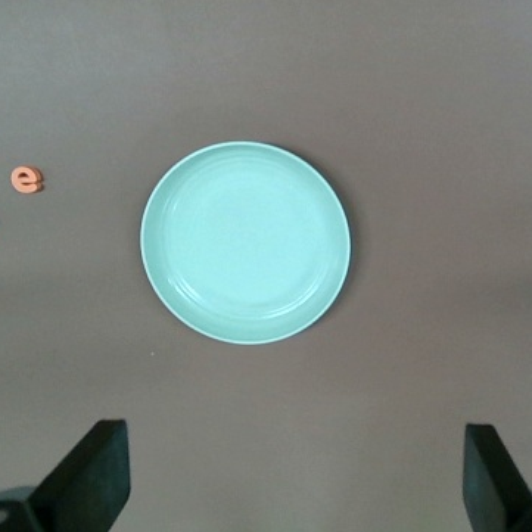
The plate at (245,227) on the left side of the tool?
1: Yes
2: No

1

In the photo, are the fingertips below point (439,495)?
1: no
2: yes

1

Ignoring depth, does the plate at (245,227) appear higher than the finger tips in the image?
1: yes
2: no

1

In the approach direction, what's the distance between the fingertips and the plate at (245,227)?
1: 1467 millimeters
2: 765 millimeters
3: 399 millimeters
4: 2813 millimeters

3

